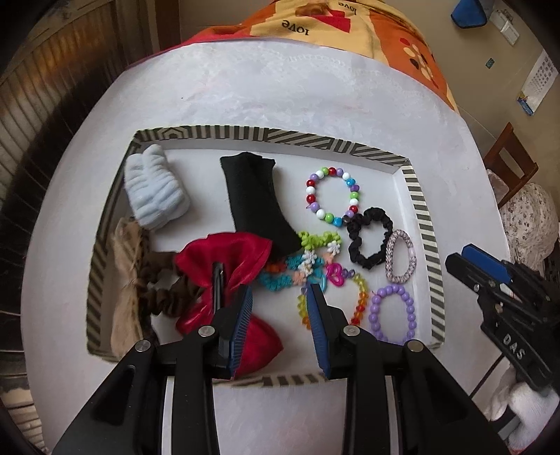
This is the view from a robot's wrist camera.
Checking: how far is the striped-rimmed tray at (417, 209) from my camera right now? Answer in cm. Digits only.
22
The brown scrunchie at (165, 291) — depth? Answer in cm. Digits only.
14
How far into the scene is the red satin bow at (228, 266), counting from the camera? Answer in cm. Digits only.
15
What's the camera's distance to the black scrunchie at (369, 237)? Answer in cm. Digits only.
22
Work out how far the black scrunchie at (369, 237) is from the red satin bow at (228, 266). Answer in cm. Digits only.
15
